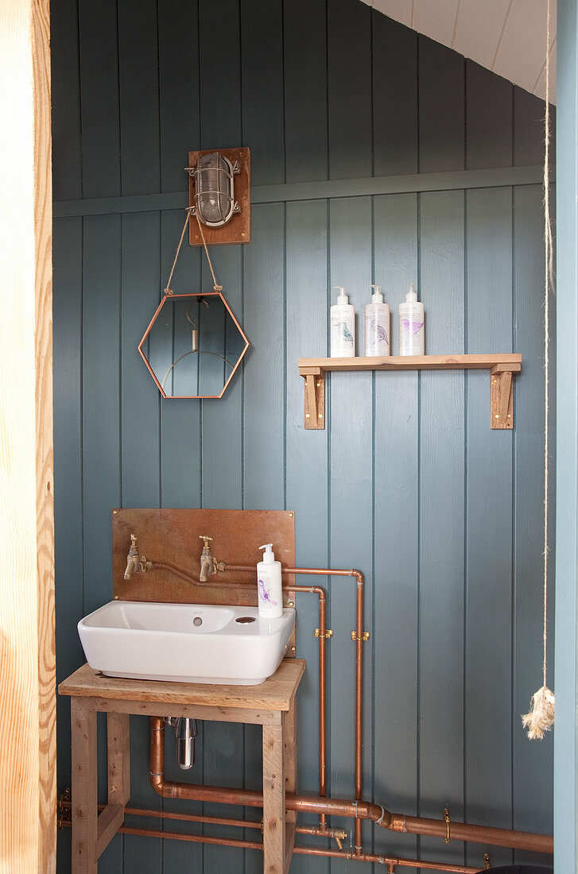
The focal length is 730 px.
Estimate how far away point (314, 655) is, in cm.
186.5
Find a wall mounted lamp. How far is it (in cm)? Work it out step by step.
Pixel: (219, 195)
Edges: (219, 244), (220, 148)
Apparent size = √((220 − 219)² + (244 − 148)²) = 96 px
Physical size ≈ 24.8 cm
Distance from the camera = focal length × physical size / apparent size = 730 × 24.8 / 96 = 188.6 cm
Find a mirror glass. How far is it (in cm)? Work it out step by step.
Pixel: (193, 346)
Edges: (181, 396), (207, 291)
Apparent size = √((207 − 181)² + (396 − 291)²) = 108 px
Physical size ≈ 28.4 cm
Distance from the camera = focal length × physical size / apparent size = 730 × 28.4 / 108 = 192.0 cm
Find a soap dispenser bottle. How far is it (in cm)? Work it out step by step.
Pixel: (269, 585)
Edges: (267, 543), (271, 618)
Apparent size = √((271 − 267)² + (618 − 543)²) = 75 px
Physical size ≈ 18.3 cm
Distance from the camera = focal length × physical size / apparent size = 730 × 18.3 / 75 = 178.1 cm
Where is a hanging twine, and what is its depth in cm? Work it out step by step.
Pixel: (178, 249)
Edges: (172, 293), (190, 206)
Apparent size = √((190 − 172)² + (293 − 206)²) = 89 px
Physical size ≈ 23.3 cm
Distance from the camera = focal length × physical size / apparent size = 730 × 23.3 / 89 = 191.1 cm
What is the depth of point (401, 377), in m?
1.831
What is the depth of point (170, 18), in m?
1.940
